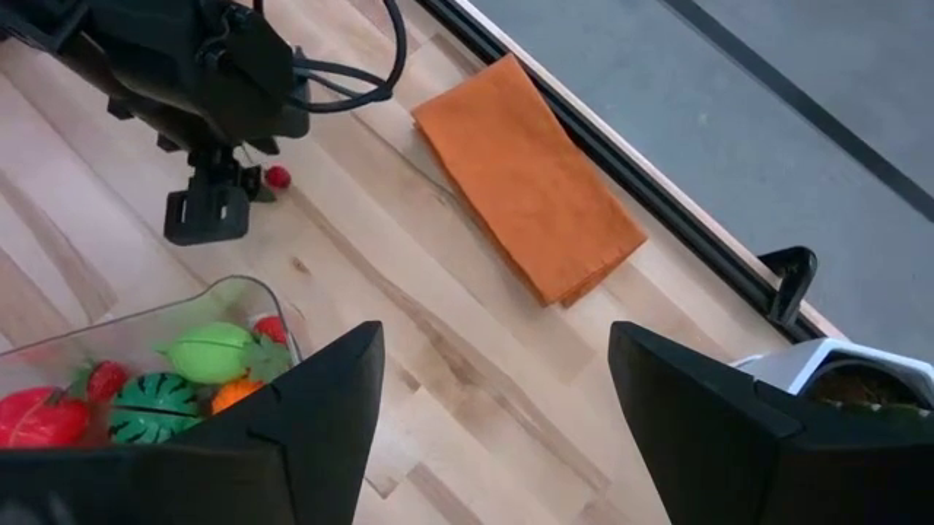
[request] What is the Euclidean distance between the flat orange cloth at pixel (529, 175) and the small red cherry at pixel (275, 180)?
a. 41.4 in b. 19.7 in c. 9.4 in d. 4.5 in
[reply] c. 9.4 in
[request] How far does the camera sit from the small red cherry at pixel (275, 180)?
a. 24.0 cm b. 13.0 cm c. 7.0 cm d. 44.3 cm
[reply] d. 44.3 cm
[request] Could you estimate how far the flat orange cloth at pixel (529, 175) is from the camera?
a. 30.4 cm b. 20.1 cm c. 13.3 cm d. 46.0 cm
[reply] d. 46.0 cm
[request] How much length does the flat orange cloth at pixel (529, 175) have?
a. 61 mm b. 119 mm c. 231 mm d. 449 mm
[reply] c. 231 mm
